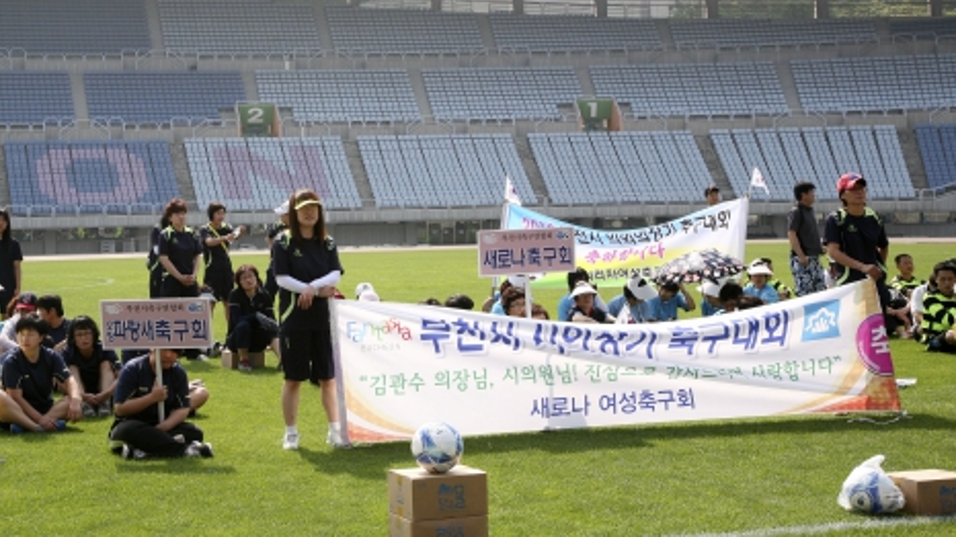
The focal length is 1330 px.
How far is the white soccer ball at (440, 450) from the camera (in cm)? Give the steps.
Opposite edges: (410, 447), (463, 447)
True span ≈ 28.6 cm
Span in pixels = 463 - 410 = 53 px
Depth = focal length · true span / span in pixels = 1330 · 28.6 / 53 = 717.7 cm
